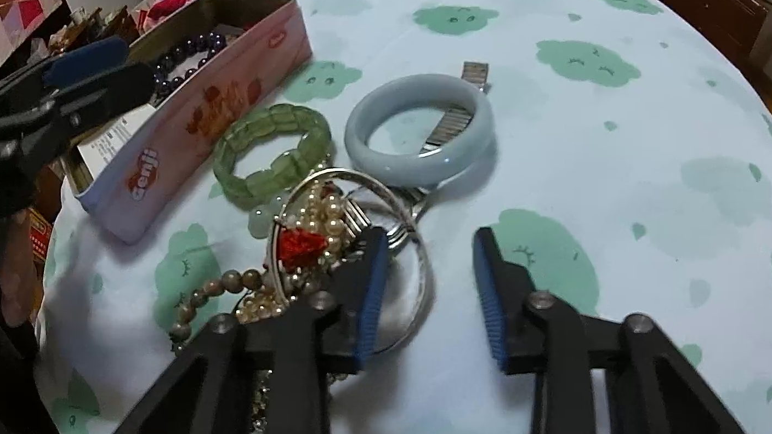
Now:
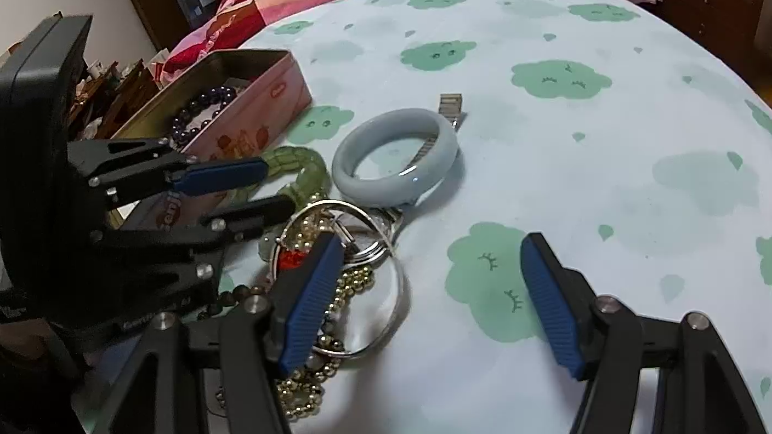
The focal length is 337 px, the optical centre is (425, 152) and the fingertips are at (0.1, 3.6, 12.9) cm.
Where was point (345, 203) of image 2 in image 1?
[363, 176]
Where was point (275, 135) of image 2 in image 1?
[268, 90]
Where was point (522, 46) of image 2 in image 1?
[546, 22]
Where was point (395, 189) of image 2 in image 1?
[423, 168]
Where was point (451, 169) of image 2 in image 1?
[486, 150]
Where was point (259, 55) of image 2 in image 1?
[257, 0]
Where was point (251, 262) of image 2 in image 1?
[239, 238]
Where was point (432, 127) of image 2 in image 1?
[461, 99]
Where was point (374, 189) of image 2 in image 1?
[401, 167]
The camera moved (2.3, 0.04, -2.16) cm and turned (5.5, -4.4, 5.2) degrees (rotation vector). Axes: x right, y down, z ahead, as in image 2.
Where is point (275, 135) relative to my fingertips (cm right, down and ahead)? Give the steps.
Same point in image 1: (268, 90)
Lens distortion: too large to triangulate
Depth ≈ 24.1 cm
Right of the camera ≈ -11.5 cm
Down from the camera ≈ -1.3 cm
Offset = (right, down, depth) − fingertips = (-11.5, -1.3, 24.1) − (0.1, 3.6, 12.9) = (-11.6, -4.9, 11.2) cm
Would closing now pinch that exact spot? no
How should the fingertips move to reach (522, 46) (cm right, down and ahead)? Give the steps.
Same point in image 1: (546, 22)
Lens distortion: too large to triangulate
Depth ≈ 25.2 cm
Right of the camera ≈ 7.8 cm
Down from the camera ≈ -8.5 cm
Offset = (right, down, depth) − fingertips = (7.8, -8.5, 25.2) − (0.1, 3.6, 12.9) = (7.7, -12.1, 12.3) cm
Would closing now pinch that exact spot? no
